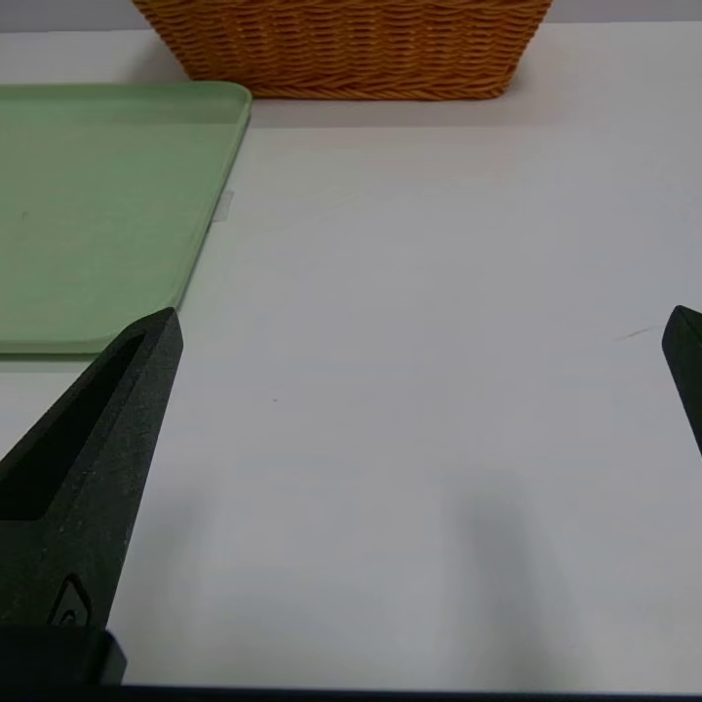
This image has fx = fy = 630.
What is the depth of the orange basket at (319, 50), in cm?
41.7
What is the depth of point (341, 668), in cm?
17.2
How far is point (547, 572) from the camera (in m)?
0.19
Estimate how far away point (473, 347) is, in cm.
26.2
